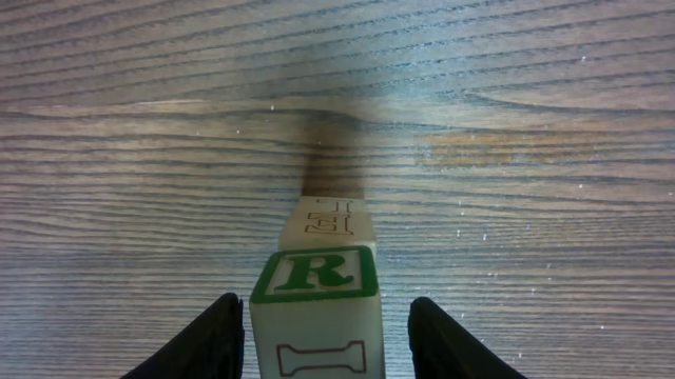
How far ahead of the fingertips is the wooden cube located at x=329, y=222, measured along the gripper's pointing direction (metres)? Estimated 0.03 m.
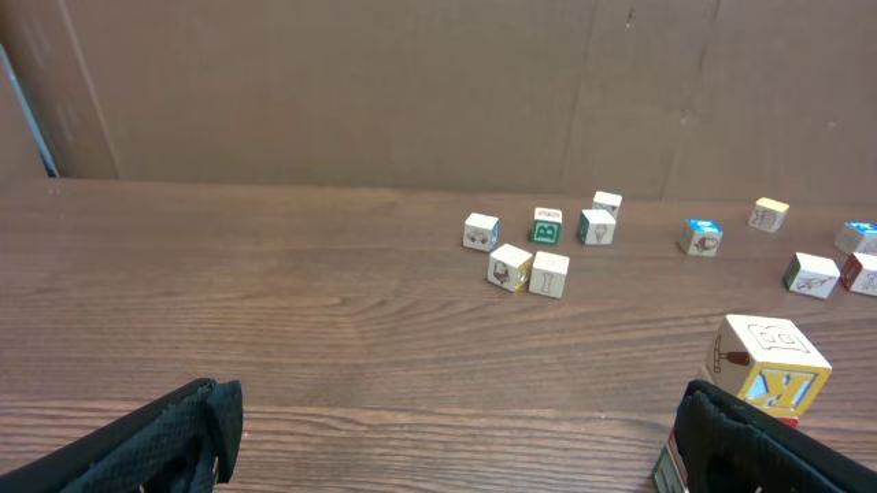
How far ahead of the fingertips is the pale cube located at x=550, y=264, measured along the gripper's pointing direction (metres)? Estimated 0.29 m.
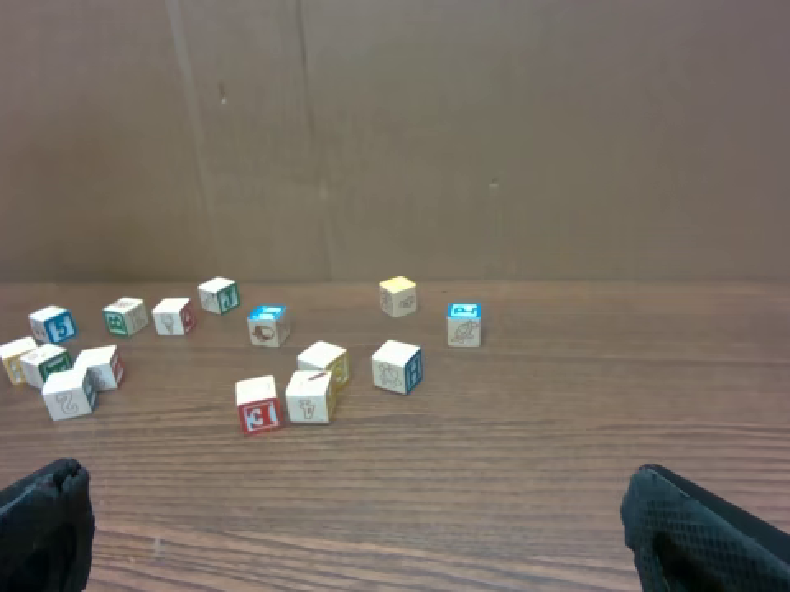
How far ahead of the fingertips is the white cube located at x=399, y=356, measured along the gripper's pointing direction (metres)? Estimated 0.30 m.
